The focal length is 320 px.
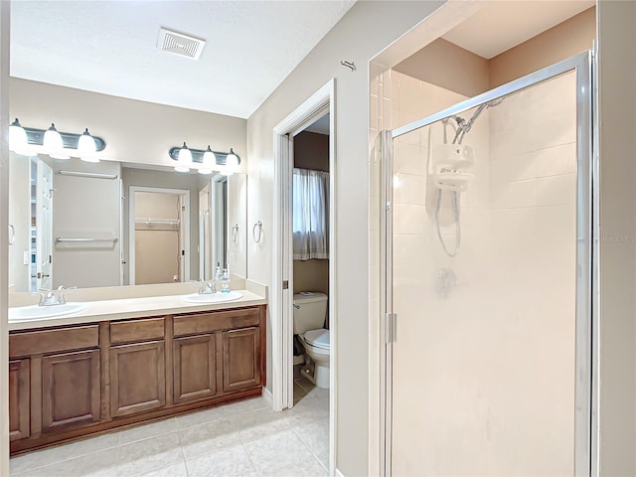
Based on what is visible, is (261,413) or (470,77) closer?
(470,77)

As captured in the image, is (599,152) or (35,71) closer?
(599,152)

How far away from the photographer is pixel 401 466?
1495 mm

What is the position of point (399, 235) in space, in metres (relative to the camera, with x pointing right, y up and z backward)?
(0.39, 0.02, -1.53)

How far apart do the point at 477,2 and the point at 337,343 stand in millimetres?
1575

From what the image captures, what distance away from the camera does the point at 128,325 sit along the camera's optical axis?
2195 millimetres

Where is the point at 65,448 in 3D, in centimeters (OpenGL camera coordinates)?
(-158, -131, -201)

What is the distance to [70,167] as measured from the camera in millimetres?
2502

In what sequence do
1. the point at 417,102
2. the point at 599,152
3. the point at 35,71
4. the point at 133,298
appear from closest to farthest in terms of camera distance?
the point at 599,152 → the point at 417,102 → the point at 35,71 → the point at 133,298

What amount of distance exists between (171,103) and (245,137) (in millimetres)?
692

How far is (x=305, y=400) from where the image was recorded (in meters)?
2.63

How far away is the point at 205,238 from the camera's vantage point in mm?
3031

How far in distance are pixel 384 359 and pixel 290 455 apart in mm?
976

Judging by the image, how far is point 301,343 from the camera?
318 centimetres

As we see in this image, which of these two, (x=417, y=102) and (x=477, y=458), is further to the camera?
(x=417, y=102)

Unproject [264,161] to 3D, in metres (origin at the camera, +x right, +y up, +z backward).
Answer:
(-0.45, 0.65, -2.69)

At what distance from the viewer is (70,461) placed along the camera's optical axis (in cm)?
189

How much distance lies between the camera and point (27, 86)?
7.56ft

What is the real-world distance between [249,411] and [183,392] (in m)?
0.52

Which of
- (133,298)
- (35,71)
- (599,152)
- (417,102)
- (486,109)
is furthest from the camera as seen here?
(133,298)

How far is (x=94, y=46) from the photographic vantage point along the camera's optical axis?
75.5 inches

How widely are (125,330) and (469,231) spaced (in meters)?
2.22

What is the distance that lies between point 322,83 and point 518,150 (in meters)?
1.11
